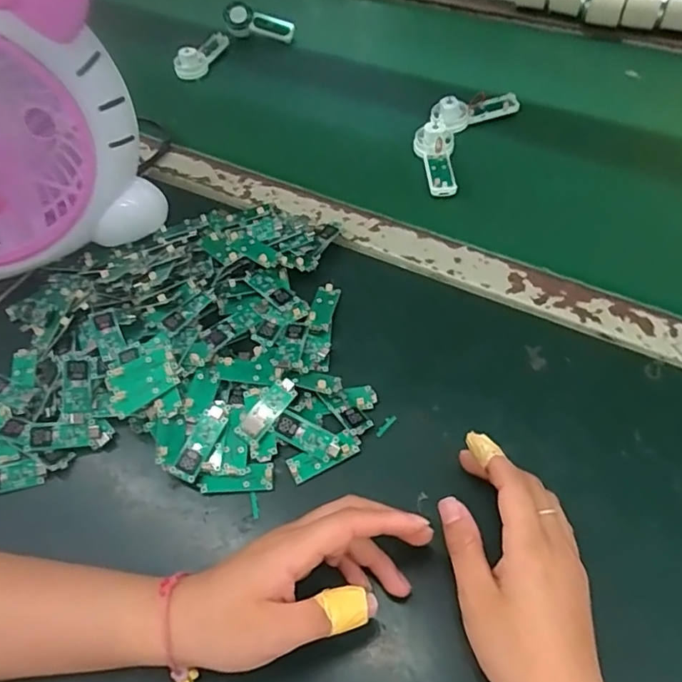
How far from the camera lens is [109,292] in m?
0.455

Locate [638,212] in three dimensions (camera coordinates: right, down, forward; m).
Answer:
(0.292, -0.127, 0.551)

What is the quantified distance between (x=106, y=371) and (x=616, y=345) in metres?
0.380

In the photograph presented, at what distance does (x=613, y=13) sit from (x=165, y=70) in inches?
21.92

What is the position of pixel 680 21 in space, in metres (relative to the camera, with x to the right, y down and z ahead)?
(0.397, -0.373, 0.649)

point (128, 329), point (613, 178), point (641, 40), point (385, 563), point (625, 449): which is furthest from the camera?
point (641, 40)

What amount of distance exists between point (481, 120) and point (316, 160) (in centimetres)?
20.1

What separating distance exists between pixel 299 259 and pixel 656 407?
0.289m

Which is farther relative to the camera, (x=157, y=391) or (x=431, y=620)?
(x=157, y=391)

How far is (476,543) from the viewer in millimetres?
306

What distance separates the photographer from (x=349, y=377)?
0.419 meters

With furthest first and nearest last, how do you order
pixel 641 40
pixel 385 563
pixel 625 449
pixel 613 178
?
1. pixel 641 40
2. pixel 613 178
3. pixel 625 449
4. pixel 385 563

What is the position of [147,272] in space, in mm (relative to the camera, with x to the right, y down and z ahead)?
(-159, -56, 458)

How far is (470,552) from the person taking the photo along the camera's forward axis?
0.988ft

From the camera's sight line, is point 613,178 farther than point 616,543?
Yes

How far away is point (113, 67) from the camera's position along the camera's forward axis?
1.415 feet

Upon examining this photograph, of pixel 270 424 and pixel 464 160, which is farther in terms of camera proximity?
pixel 464 160

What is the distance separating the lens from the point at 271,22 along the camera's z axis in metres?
0.733

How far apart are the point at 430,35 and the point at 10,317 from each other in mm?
669

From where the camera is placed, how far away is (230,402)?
1.348 feet

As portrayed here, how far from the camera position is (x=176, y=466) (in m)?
0.381

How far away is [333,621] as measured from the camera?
0.929 feet

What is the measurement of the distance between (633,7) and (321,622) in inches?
29.36
